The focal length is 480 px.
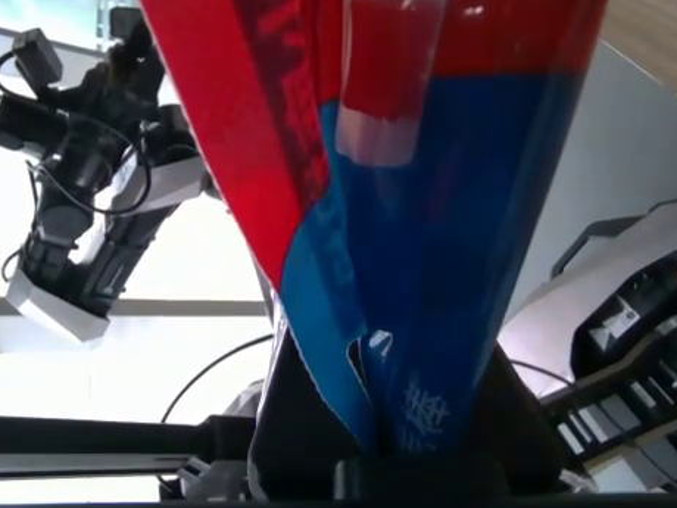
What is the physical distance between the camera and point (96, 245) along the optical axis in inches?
24.44

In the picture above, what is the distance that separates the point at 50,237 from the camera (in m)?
0.588

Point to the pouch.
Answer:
(402,208)

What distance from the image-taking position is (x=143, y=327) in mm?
1763

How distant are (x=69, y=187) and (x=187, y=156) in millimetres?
137

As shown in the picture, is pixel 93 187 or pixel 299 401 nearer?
pixel 299 401

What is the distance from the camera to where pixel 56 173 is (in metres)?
0.526

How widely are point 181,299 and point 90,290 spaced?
4.070 feet

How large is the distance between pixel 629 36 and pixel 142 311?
1733mm

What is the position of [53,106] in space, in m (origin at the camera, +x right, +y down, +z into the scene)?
(-0.302, -0.156, 0.499)

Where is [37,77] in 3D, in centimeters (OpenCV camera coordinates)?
(-30.6, -18.0, 47.8)

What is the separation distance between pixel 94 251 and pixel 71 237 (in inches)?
1.48

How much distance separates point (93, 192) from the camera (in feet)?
1.819

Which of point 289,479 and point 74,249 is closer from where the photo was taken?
point 289,479

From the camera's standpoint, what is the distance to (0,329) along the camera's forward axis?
1597mm

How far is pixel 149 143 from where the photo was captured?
1.766ft

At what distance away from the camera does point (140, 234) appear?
614mm

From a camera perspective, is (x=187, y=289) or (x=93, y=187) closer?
(x=93, y=187)
